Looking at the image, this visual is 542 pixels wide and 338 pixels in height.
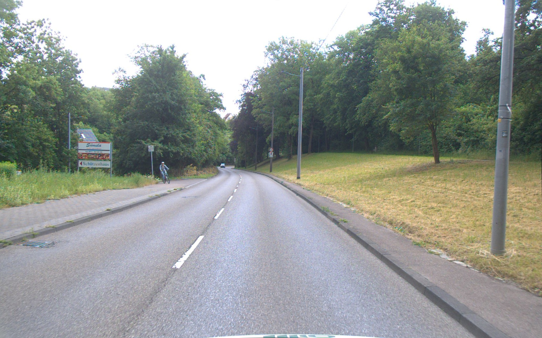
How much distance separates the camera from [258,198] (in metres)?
20.6

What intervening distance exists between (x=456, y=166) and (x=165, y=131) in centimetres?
2840

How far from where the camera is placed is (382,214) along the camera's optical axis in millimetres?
12485

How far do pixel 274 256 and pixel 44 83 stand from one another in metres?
54.3

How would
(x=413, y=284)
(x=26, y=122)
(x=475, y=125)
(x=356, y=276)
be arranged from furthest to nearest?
1. (x=26, y=122)
2. (x=475, y=125)
3. (x=356, y=276)
4. (x=413, y=284)

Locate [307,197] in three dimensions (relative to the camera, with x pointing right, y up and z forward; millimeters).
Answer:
(1388, -1297, 19627)

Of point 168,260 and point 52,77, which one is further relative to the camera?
point 52,77

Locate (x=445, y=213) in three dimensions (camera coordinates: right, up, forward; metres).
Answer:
(4.21, -1.11, 11.30)

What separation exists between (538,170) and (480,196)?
6602mm

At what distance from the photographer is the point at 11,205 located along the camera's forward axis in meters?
13.6

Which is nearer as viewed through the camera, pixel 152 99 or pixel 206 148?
pixel 152 99

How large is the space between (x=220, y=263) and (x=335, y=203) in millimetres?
10170

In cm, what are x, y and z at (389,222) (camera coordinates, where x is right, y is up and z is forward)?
(288, -137, 1152)

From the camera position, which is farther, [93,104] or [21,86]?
[93,104]

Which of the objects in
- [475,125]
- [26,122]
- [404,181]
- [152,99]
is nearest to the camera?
[404,181]

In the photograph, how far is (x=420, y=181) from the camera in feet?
67.4

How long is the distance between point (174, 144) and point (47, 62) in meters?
24.4

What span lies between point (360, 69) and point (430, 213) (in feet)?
184

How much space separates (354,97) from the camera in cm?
6978

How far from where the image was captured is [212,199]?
19800 mm

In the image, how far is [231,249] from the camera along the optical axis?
840cm

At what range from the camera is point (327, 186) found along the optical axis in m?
26.0

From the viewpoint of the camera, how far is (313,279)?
6.23m
